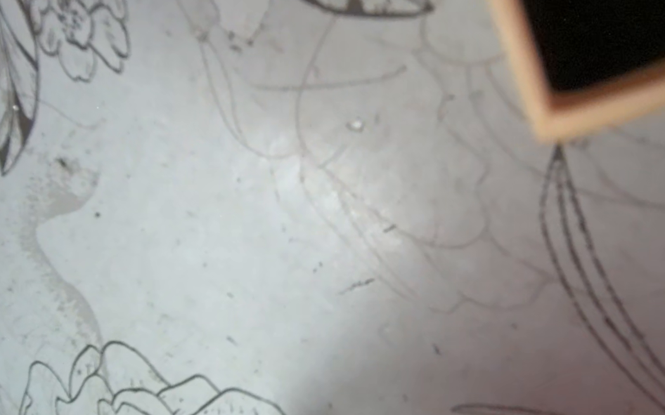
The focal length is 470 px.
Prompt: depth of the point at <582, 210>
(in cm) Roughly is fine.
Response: Approximately 7cm

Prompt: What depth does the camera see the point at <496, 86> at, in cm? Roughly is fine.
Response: Approximately 7cm

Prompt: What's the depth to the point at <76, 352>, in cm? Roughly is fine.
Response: Approximately 13cm

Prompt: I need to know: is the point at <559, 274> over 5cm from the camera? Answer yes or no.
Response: Yes

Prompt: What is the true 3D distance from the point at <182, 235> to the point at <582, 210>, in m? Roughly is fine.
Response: Approximately 0.08m

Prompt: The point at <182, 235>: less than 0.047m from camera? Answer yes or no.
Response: No

